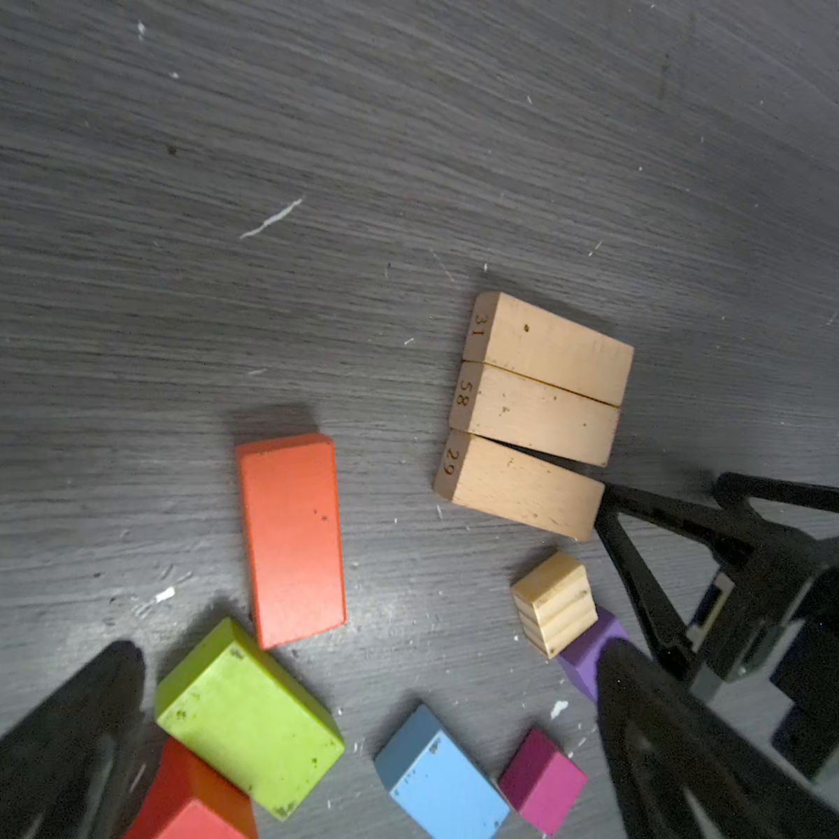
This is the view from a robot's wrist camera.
To set a cup at the far left of the pair in the image, next to which object should it go, the blue block near 433,779 or the green block near 232,706?
The green block
If the camera photo were rotated 360 degrees, which side of the blue block near 433,779 would the orange block near 288,470 appear on: right or left?
Left
To fix the centring error on the green block near 232,706, should the camera be rotated left or right?
Left
